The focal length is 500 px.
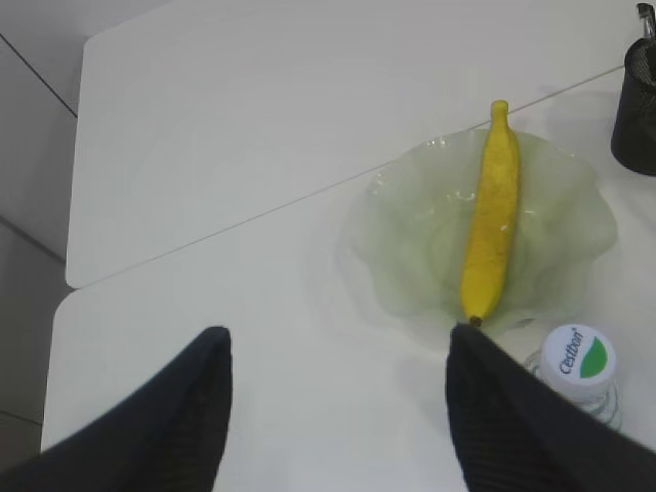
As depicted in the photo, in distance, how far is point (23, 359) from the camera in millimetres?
1205

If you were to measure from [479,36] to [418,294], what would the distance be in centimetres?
38.5

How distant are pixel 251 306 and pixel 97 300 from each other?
0.654ft

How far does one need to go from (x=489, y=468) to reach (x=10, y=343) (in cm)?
135.2

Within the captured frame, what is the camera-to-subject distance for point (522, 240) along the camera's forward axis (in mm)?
468

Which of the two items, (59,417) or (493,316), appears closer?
(493,316)

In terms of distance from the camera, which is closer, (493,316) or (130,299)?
(493,316)

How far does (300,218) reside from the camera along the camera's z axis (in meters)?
0.571

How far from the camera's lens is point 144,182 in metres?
0.687

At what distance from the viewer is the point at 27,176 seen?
1.172 meters

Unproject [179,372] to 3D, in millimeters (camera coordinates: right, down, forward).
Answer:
(-28, 27, 94)

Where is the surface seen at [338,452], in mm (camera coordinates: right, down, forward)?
(8, 184, 417)

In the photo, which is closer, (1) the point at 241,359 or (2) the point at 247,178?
(1) the point at 241,359

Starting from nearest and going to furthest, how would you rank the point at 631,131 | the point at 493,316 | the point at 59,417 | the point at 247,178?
the point at 493,316 < the point at 631,131 < the point at 59,417 < the point at 247,178

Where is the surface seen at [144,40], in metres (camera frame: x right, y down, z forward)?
(-0.331, -0.339, 0.911)

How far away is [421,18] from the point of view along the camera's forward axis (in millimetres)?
715

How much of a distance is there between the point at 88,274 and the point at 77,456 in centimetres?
60.8

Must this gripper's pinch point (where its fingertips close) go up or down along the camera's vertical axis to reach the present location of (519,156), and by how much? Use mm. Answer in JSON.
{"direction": "up", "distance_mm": 100}

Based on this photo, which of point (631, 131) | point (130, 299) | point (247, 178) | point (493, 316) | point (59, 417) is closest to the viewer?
point (493, 316)

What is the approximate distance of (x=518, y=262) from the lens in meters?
0.457

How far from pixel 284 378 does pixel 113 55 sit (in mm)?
721

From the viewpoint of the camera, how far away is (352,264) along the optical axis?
20.31 inches

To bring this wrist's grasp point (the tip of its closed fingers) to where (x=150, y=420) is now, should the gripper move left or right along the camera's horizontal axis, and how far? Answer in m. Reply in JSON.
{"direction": "left", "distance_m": 0.030}

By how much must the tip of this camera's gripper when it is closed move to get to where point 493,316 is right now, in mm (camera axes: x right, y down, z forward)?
(135, 40, 299)

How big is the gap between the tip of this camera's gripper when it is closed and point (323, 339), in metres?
0.365

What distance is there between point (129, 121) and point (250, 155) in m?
0.248

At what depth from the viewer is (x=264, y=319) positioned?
0.509 m
